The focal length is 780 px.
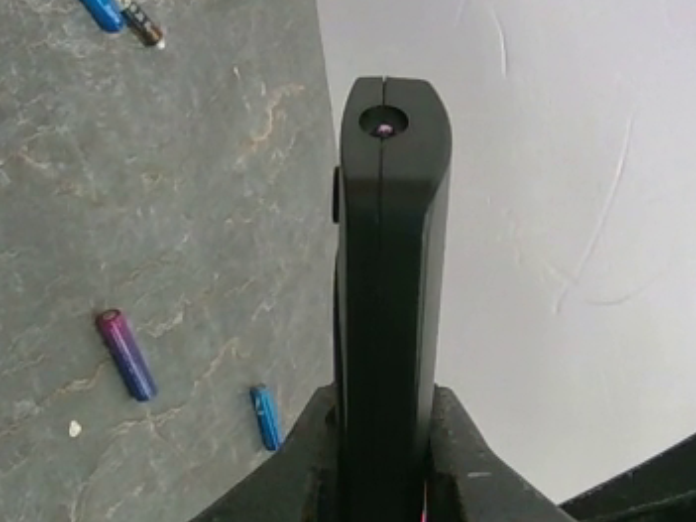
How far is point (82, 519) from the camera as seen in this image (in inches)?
11.68

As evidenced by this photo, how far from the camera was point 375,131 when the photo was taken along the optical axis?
0.09 metres

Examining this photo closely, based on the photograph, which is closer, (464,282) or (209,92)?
(209,92)

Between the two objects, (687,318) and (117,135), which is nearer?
(117,135)

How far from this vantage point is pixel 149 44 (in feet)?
1.32

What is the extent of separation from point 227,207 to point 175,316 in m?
0.10

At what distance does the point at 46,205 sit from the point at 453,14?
1.762 feet

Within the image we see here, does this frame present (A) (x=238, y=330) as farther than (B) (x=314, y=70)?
No

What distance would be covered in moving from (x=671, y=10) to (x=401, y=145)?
0.72 meters

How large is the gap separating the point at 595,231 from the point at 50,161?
1.821ft

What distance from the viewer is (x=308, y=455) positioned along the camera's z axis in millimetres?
107

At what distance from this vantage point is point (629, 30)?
2.355ft

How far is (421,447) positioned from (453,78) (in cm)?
68.5

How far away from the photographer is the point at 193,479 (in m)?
0.38

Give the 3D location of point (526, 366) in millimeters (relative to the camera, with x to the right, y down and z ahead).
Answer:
(179, 105, 765)

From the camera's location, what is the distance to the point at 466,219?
763 mm

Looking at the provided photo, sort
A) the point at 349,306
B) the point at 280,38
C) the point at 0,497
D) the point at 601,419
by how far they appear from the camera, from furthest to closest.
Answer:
the point at 601,419 > the point at 280,38 > the point at 0,497 > the point at 349,306

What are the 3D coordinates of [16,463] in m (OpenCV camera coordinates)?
(-0.113, 0.069, 0.268)

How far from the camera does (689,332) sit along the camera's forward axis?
72.8 centimetres

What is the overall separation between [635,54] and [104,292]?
0.57 meters

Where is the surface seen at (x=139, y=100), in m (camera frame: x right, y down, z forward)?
(-0.100, -0.077, 0.388)

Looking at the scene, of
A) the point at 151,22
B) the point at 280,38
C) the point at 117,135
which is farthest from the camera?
the point at 280,38

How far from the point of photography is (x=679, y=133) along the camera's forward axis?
0.71 m
